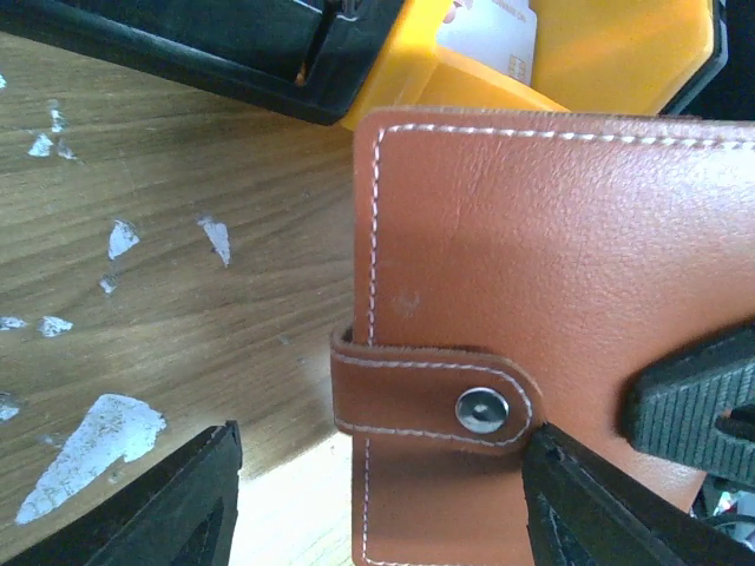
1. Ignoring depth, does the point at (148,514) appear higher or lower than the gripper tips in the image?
The point at (148,514) is lower in the image.
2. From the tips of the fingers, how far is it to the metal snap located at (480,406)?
24 mm from the fingertips.
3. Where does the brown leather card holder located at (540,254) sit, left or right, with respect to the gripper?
Confirmed: right.
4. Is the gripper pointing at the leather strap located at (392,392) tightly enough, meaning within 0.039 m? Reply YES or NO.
YES.
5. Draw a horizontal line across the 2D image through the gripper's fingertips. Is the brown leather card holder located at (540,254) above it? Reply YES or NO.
YES.
